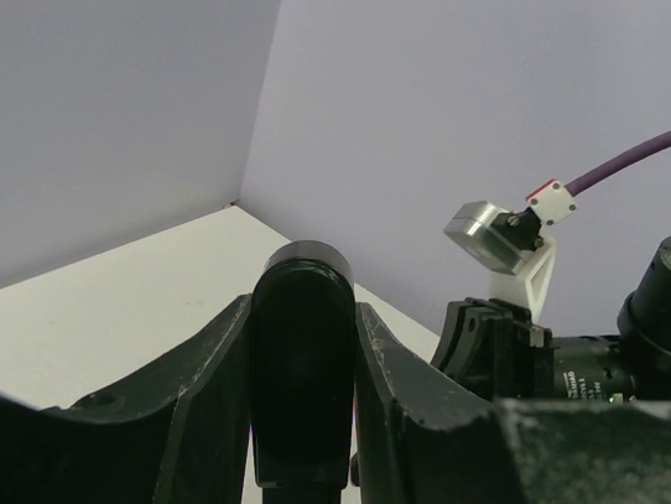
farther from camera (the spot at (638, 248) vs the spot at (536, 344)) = The spot at (638, 248).
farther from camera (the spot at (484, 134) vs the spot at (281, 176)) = The spot at (281, 176).
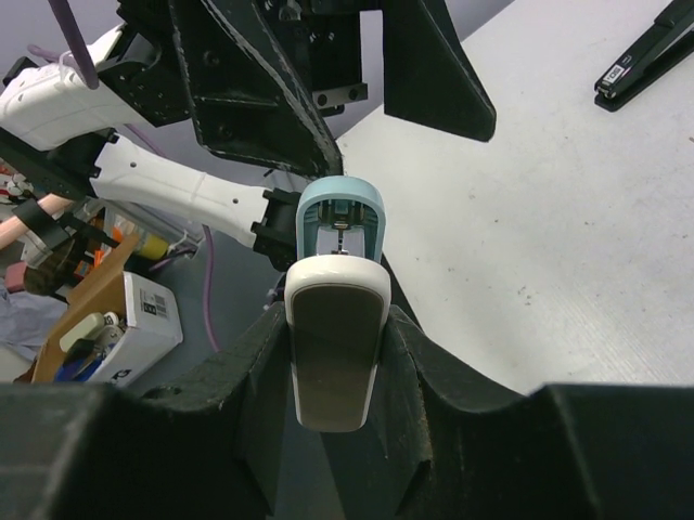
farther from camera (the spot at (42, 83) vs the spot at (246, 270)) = The spot at (246, 270).
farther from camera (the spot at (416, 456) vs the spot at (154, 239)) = The spot at (154, 239).
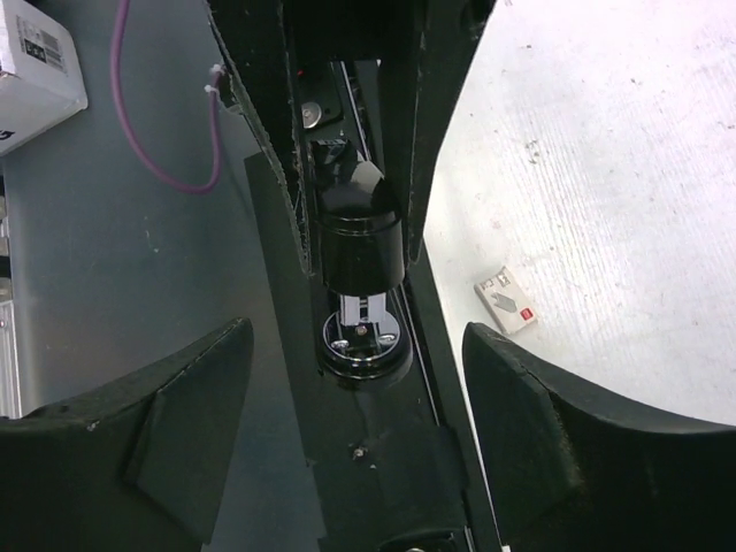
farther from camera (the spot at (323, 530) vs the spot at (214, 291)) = The spot at (214, 291).
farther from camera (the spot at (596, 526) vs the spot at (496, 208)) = The spot at (496, 208).
